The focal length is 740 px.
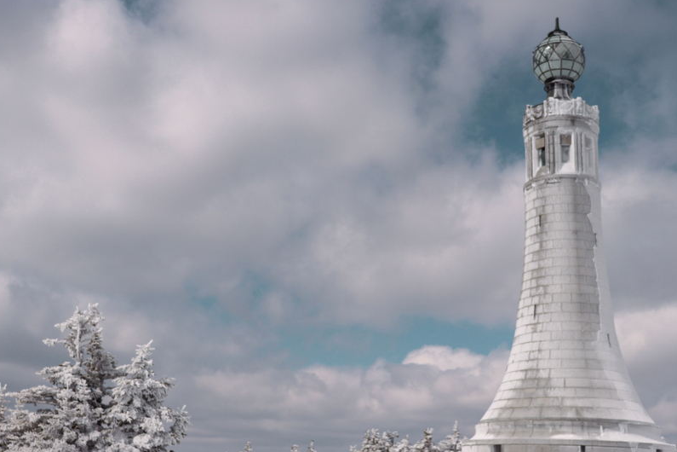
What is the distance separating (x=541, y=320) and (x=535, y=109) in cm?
1199

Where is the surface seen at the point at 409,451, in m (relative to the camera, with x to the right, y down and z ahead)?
(5.98, 19.02, 62.00)

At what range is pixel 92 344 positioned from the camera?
58.4 feet

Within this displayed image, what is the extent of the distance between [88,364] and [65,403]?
3.98 ft

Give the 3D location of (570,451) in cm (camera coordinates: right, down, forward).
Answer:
(1068, 1034, 3362)

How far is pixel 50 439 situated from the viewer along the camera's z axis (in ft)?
54.9

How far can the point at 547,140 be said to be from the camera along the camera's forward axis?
40.5 metres

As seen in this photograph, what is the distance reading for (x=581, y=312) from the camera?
37.2 metres

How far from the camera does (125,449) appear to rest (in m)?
16.7

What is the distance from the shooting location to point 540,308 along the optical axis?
38042 mm

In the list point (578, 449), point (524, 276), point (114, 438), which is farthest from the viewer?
point (524, 276)

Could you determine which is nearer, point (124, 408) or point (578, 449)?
point (124, 408)

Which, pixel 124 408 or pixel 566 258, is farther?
pixel 566 258

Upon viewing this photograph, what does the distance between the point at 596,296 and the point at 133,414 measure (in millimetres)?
27314

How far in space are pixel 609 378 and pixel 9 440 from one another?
28.0 metres

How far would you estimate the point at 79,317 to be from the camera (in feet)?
57.8

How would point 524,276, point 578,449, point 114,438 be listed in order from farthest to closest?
1. point 524,276
2. point 578,449
3. point 114,438

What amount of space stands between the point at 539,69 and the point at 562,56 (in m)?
1.49

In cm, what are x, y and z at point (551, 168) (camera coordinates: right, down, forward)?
(1157, -312, 4007)

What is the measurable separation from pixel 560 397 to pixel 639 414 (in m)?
4.13

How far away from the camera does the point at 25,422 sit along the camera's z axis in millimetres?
17005

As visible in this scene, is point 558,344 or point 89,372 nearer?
point 89,372

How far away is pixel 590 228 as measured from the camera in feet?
128
